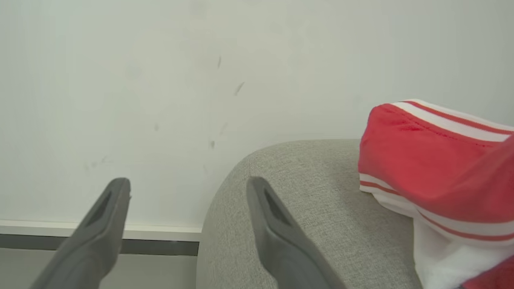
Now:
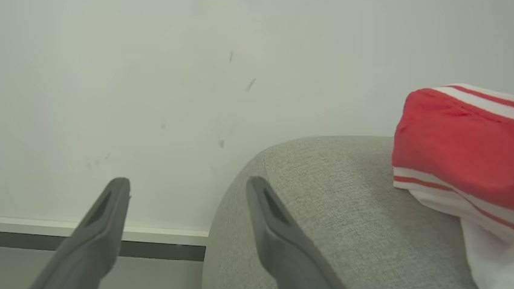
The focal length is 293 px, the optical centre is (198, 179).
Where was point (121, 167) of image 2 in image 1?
[116, 168]
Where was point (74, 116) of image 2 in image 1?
[69, 122]
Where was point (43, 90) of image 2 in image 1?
[39, 98]
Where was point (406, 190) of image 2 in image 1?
[370, 194]
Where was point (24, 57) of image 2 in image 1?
[20, 66]
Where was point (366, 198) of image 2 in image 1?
[336, 201]
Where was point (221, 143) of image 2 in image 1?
[211, 145]
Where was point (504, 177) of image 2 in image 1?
[438, 188]
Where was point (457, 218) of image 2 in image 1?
[410, 218]
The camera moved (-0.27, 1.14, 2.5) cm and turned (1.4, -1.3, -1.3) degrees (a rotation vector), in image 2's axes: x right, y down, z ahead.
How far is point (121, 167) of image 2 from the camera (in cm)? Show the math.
Match in image 1: (116, 168)
Lens distortion: small
With the camera's turn undone = (116, 168) rotated by (-1.4, 1.3, 1.3) degrees = (123, 173)
Shift in y = 173 − 167 = 6 px, too small to triangulate
Estimated depth ≈ 47.0 cm
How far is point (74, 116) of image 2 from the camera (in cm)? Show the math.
Match in image 1: (69, 122)
Lens distortion: small
With the camera's turn undone = (69, 122) rotated by (-1.4, 1.3, 1.3) degrees = (79, 127)
Shift in y = 127 − 116 = 11 px
Pixels from centre = 127 − 179 = -52 px
Depth = (focal length × move down − pixels from centre × move ahead) ÷ shift = (293 × 1.14 − (-52) × 2.5) ÷ 11 = (334.02 − (-130)) ÷ 11 = 464.02 ÷ 11 = 42.2 cm
